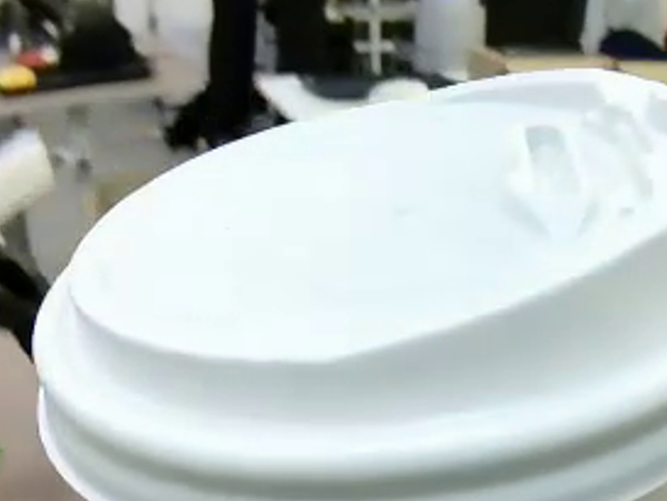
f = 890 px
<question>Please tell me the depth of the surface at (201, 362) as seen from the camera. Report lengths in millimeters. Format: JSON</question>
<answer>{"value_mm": 68}</answer>
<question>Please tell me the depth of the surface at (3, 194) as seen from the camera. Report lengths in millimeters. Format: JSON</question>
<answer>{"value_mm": 441}</answer>
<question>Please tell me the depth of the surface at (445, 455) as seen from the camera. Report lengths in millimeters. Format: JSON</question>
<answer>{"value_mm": 62}</answer>
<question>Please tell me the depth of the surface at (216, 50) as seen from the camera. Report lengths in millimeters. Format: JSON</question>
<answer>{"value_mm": 4514}</answer>
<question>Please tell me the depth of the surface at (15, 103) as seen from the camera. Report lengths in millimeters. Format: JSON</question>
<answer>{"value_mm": 1906}</answer>
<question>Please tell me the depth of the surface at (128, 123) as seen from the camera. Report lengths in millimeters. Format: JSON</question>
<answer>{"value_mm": 5213}</answer>
